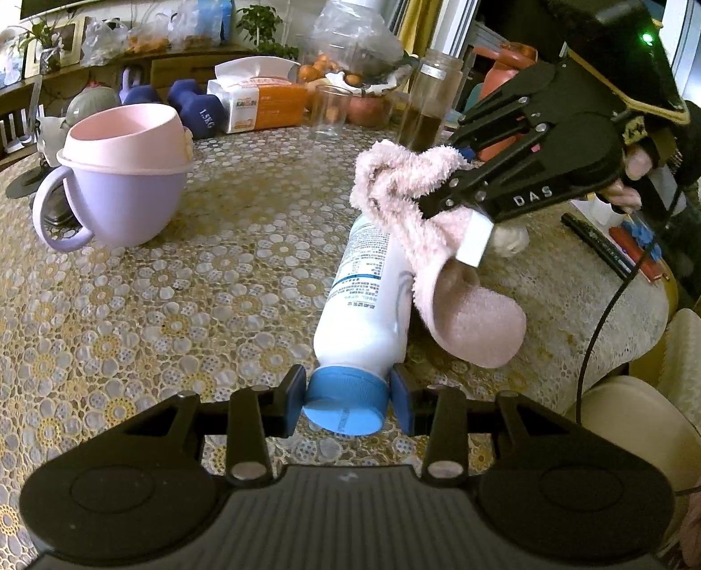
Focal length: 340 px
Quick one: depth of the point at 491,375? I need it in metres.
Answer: About 0.219 meters.
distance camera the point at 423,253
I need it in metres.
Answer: About 0.189 meters.
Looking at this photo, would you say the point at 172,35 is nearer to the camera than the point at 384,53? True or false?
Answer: False.
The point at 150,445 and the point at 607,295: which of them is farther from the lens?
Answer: The point at 607,295.
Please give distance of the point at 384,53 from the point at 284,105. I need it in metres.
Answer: About 0.190 meters.
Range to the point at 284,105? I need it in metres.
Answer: About 0.439 meters.
